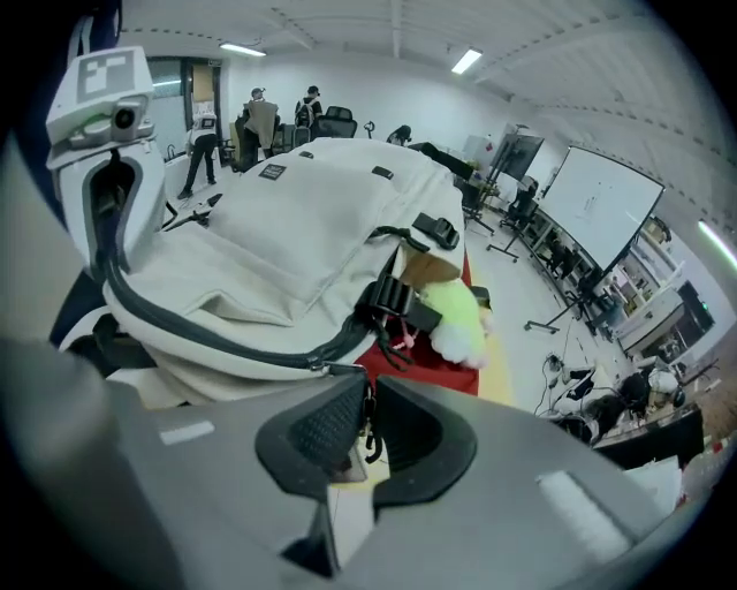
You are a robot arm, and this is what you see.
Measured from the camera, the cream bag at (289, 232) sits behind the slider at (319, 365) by 4 centimetres.
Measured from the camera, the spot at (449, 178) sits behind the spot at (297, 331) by 10 centimetres.
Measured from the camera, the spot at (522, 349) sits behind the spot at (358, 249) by 105 centimetres.
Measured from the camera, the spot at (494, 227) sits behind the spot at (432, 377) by 265 centimetres.
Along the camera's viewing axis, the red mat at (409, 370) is 17 centimetres out.
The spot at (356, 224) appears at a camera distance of 17 centimetres.
